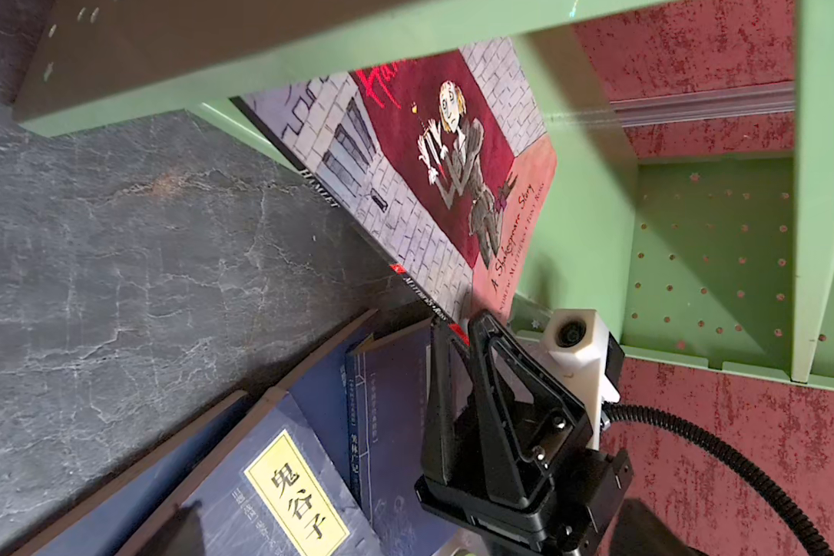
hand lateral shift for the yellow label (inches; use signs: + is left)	3
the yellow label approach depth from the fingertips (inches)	6
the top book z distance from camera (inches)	9
